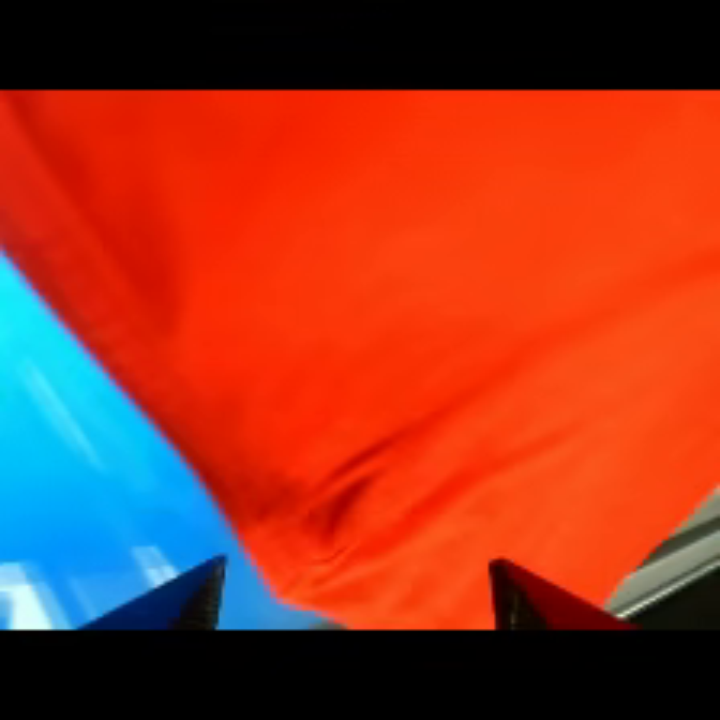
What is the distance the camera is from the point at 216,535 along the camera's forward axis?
20.1 cm

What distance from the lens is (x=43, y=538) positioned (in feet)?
0.546

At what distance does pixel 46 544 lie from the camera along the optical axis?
168mm
